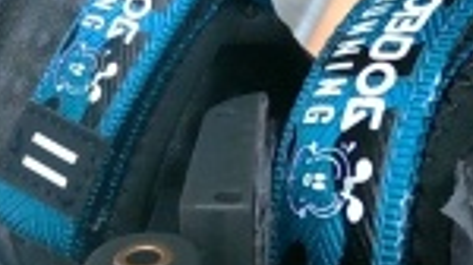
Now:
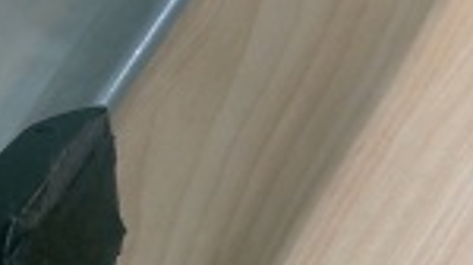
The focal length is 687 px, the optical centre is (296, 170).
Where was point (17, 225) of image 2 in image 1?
on the gripper
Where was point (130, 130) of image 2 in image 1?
out of view
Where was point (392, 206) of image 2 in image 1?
out of view
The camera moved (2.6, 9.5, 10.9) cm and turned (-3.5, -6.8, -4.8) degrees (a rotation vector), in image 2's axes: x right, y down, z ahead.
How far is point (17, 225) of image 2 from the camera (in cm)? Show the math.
Match in image 1: it moves with the camera, so can't triangulate
Depth ≈ 7.4 cm
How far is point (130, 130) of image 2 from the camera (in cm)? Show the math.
Match in image 1: out of view, so can't triangulate
Depth ≈ 26.5 cm
